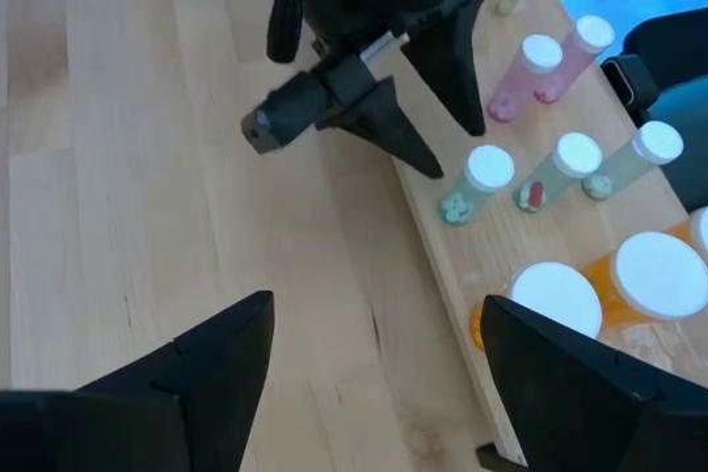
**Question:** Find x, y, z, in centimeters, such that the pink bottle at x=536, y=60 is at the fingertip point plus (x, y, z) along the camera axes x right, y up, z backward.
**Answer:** (11.4, 13.3, -15.7)

